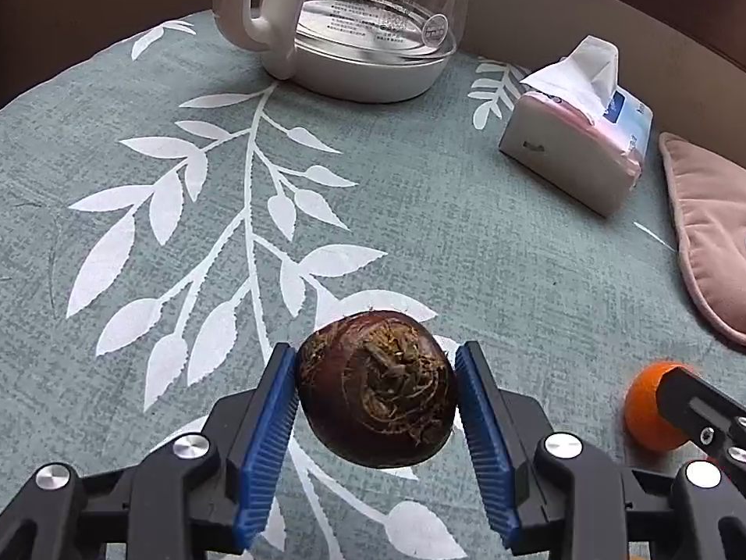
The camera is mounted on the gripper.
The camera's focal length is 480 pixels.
Prompt: If the tissue pack at (x=591, y=155) were pushed a little toward the left edge of the frame, would it get farther from the centre?
Response: No.

Prompt: If the tissue pack at (x=591, y=155) should be pushed toward the dark wrinkled fruit at (x=374, y=384), do the fingers go on its left or right side in the camera image?
Response: Right.

Prompt: If y increases upward from the bottom of the image, is the y of the tissue pack at (x=591, y=155) minus the y of the dark wrinkled fruit at (x=374, y=384) positive or negative?
Response: Positive.

Prompt: If your eyes travel up the frame, which of the tissue pack at (x=591, y=155) or the dark wrinkled fruit at (x=374, y=384) is the final one they meet?
Response: The tissue pack.

